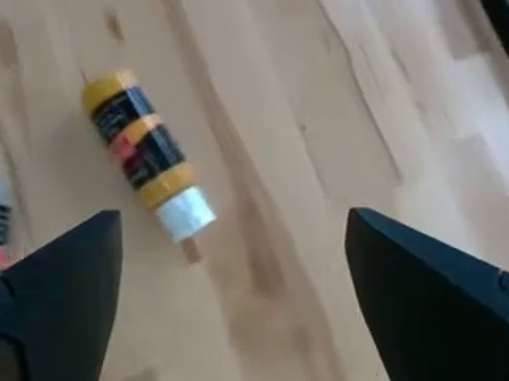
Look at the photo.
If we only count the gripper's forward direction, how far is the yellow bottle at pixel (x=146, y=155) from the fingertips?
159 mm.
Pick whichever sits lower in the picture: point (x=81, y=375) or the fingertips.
Point (x=81, y=375).
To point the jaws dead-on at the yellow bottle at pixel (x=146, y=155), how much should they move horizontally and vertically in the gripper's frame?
39 mm left, 45 mm down.
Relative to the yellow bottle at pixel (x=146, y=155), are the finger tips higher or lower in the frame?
Lower.
